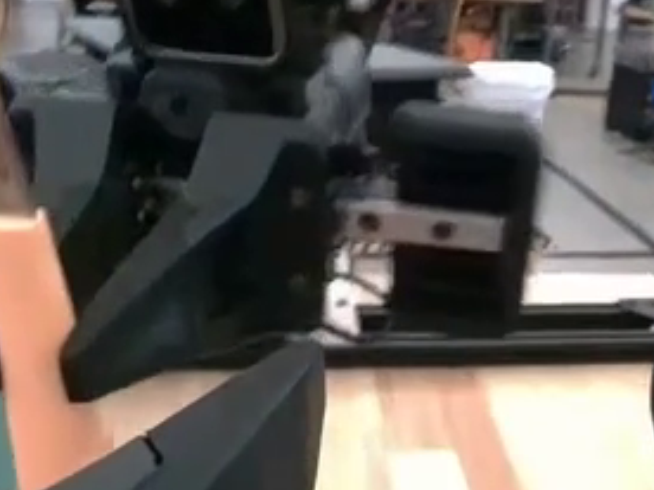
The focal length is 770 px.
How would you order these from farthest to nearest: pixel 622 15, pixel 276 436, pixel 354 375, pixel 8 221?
pixel 622 15 → pixel 354 375 → pixel 8 221 → pixel 276 436

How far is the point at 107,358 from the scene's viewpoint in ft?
0.513

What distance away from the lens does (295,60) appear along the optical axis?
22.4 cm

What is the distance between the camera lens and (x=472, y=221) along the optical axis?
20.2cm

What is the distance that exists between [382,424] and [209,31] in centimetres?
37.0

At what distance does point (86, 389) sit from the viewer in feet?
0.501

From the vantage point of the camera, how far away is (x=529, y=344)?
0.608 m

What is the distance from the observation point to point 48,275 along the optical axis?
14.6cm

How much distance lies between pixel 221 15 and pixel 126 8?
26 mm

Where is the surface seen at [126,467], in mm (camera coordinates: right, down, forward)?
(-18, 20, 71)

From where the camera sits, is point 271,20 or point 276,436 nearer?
point 276,436

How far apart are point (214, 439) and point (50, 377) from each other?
3.35 inches

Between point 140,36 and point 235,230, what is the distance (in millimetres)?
76

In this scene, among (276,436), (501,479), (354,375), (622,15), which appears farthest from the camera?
(622,15)

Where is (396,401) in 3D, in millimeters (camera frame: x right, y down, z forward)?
(53, 114, 561)

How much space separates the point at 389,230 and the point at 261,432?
0.134m

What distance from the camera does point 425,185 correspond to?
0.206m

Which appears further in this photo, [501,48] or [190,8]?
[501,48]

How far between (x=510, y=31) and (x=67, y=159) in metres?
5.155

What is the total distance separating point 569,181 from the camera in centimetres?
394.0

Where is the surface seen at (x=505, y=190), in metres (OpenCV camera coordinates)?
(0.047, -0.014, 0.198)

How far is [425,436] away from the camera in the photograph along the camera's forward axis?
0.520m

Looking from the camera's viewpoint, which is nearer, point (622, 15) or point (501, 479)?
point (501, 479)
